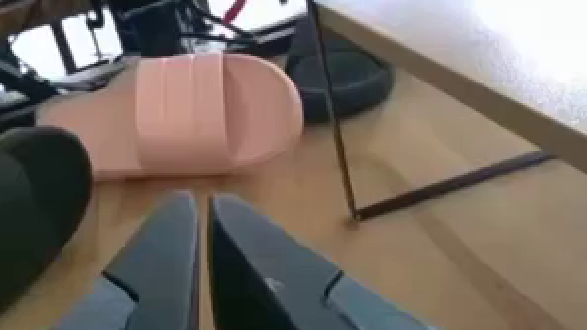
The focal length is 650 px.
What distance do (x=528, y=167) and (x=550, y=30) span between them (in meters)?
0.21

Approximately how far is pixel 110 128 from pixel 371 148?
215 mm

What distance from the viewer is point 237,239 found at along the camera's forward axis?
0.290 ft

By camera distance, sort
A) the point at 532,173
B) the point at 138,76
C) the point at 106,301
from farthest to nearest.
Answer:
the point at 138,76
the point at 532,173
the point at 106,301

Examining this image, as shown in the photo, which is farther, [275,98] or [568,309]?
[275,98]

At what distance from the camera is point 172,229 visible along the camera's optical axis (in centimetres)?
8.7

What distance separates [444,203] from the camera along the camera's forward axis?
436 millimetres

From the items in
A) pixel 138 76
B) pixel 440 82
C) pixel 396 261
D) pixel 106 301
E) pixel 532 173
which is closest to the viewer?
pixel 106 301

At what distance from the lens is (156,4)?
0.71m

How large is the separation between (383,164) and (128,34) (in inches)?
14.65

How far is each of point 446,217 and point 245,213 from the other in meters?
0.34

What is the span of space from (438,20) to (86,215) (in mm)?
329

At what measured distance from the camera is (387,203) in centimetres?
44.5

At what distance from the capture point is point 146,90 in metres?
0.50

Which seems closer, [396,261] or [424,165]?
[396,261]

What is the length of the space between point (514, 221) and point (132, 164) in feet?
0.94

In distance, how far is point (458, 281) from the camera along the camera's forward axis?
371 millimetres

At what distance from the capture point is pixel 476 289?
364 millimetres

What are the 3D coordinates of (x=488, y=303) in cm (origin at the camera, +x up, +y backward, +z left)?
(-6.7, -35.4, -9.3)

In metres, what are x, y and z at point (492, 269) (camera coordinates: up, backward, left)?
(-0.053, -0.374, -0.101)

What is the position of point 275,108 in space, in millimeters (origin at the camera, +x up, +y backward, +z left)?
(44, -504, 15)

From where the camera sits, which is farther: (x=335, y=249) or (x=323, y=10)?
(x=335, y=249)

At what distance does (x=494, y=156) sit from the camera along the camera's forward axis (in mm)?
476
